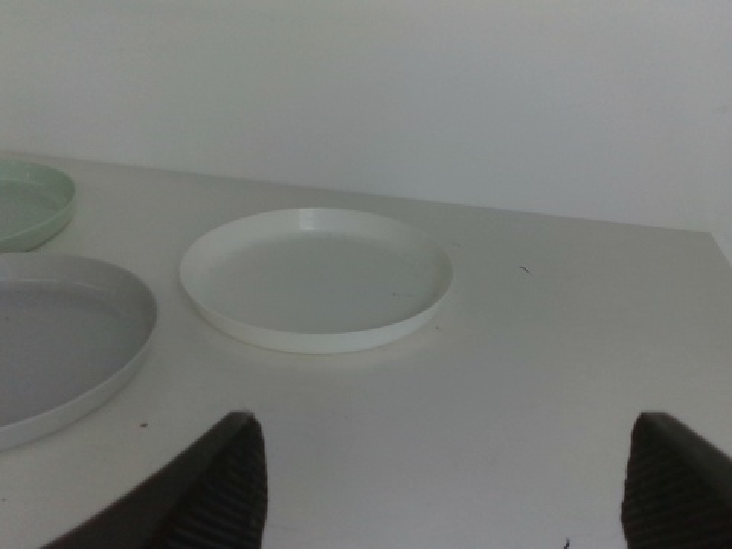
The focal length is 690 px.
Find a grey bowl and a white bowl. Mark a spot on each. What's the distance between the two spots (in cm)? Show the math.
Grey bowl: pixel (19, 343), depth ~ 40.3 cm
White bowl: pixel (316, 278), depth ~ 49.7 cm
Offset across the image ~ 16.3 cm
Depth offset = 49.7 - 40.3 = 9.4 cm
Distance = sqrt(offset across the image**2 + depth offset**2) = sqrt(16.3**2 + 9.4**2) = 18.8 cm
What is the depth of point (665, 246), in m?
0.61
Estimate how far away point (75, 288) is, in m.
0.46
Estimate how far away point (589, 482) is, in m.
0.35
